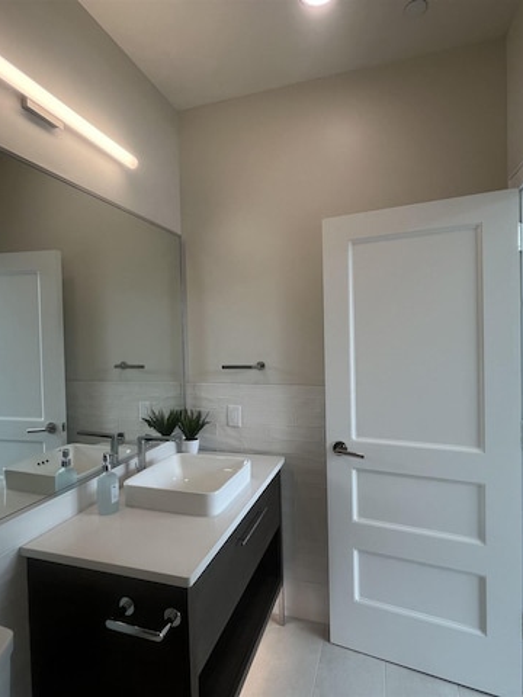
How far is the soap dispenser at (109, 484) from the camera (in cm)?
126.9
